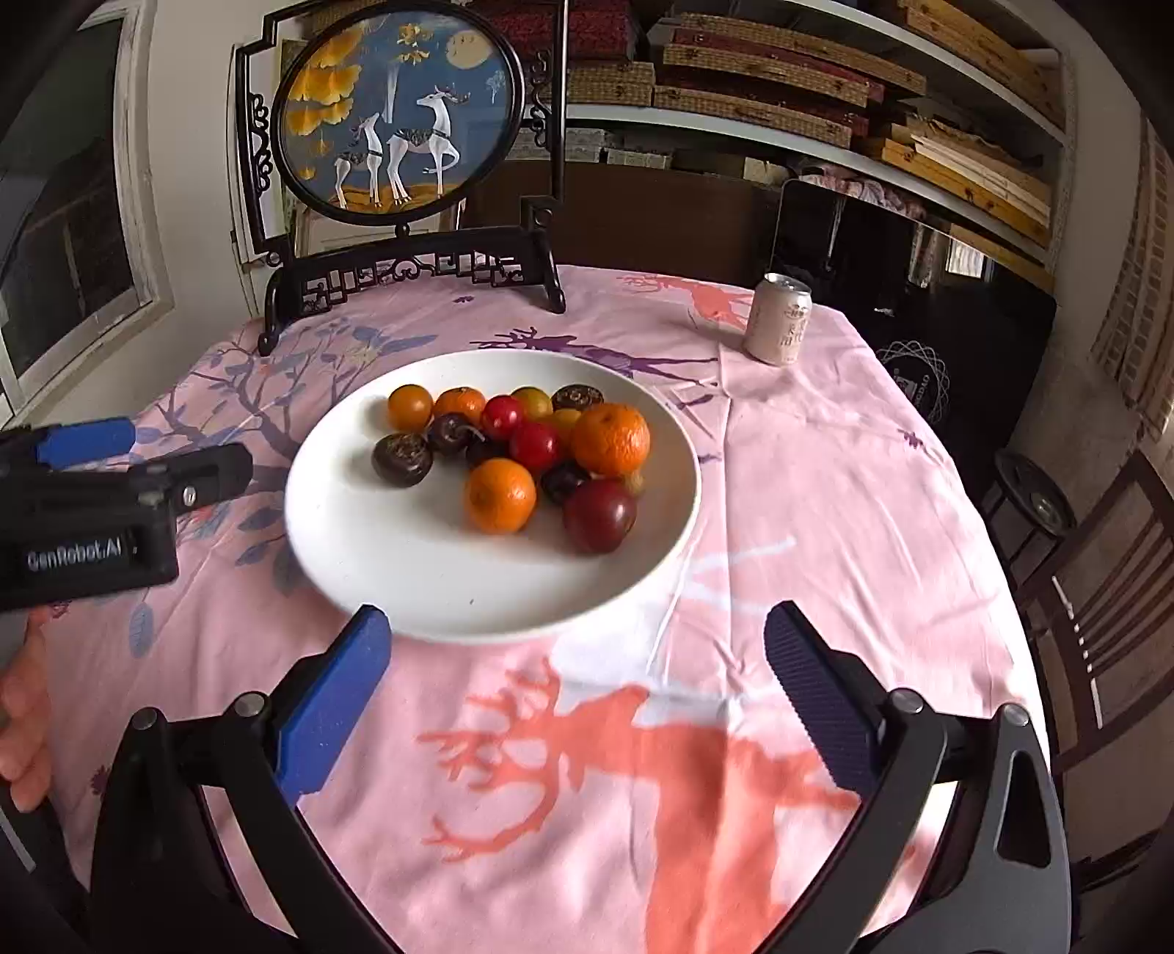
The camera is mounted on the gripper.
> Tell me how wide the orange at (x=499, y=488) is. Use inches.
1.6 inches
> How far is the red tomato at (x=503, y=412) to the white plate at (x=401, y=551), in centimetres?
10.4 centimetres
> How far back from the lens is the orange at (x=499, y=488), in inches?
9.3 inches
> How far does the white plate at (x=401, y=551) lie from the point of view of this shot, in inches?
9.5 inches
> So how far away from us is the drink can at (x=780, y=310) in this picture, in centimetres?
40.5 centimetres
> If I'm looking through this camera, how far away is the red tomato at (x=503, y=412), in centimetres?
27.3 centimetres
